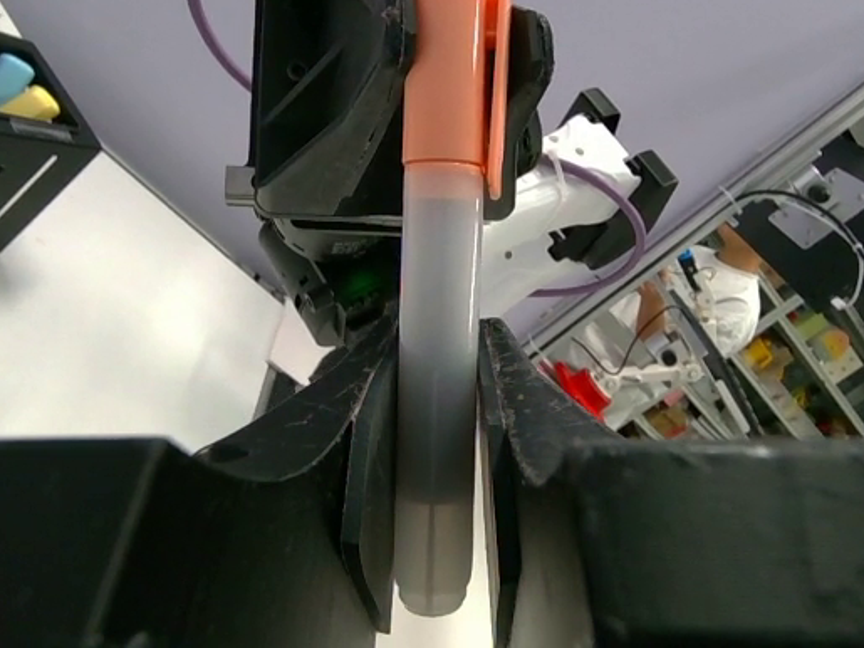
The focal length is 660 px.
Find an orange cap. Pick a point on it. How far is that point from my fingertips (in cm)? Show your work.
Where the fingertips would meet: pixel (441, 326), depth ≈ 14.9 cm
Orange cap: pixel (453, 103), depth ≈ 11.7 cm
Forward = object depth - fingertip depth = 11.7 - 14.9 = -3.2 cm
Right of the fingertips ≈ 0.3 cm
Down from the fingertips ≈ -4.3 cm
Straight-line distance = √(forward² + right² + down²) = √((-3.2)² + 0.3² + (-4.3)²) = 5.4 cm
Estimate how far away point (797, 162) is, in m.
0.864
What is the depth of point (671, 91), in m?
0.818
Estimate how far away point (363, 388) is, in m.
0.098
